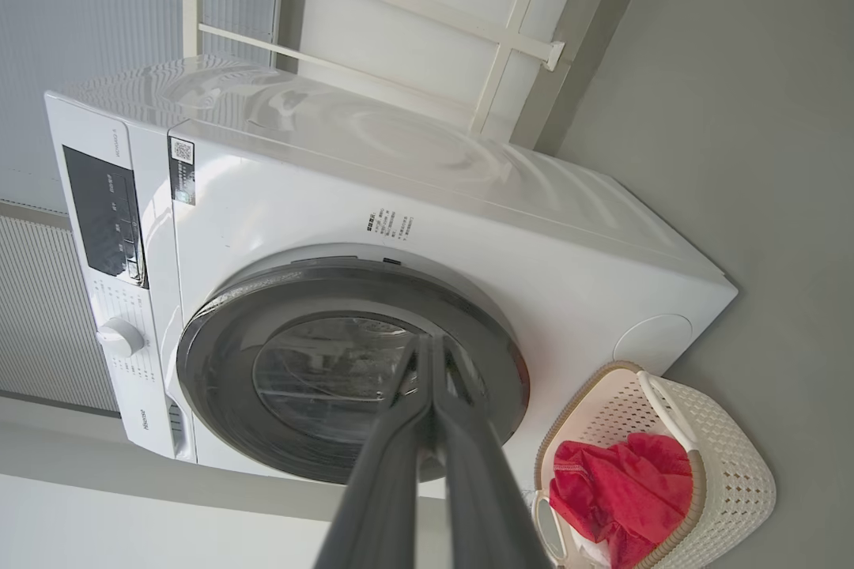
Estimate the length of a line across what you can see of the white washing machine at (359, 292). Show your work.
Real span ≈ 73.4 cm
Edges: (74, 231), (673, 361)
Span in pixels = √((673 - 74)² + (361 - 231)²) = 613 px
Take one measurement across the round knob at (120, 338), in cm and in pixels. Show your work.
Real span ≈ 4.8 cm
Edges: (106, 322), (133, 353)
Span in pixels = √((133 - 106)² + (353 - 322)²) = 41 px
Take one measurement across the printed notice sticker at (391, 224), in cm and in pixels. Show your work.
Real span ≈ 4.5 cm
Edges: (369, 218), (410, 229)
Span in pixels = √((410 - 369)² + (229 - 218)²) = 42 px
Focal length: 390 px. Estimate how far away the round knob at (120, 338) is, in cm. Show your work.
Distance from the camera = focal length · real span / span in pixels = 390 · 4.8 / 41 = 45.7 cm
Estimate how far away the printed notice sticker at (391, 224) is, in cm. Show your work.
Distance from the camera = focal length · real span / span in pixels = 390 · 4.5 / 42 = 41.8 cm
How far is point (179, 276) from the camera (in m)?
0.446
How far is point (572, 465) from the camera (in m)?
0.486
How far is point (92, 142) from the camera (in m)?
0.364
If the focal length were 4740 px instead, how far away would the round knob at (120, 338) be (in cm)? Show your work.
Distance from the camera = focal length · real span / span in pixels = 4740 · 4.8 / 41 = 554.9 cm
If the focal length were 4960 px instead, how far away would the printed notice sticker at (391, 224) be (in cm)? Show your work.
Distance from the camera = focal length · real span / span in pixels = 4960 · 4.5 / 42 = 531.4 cm
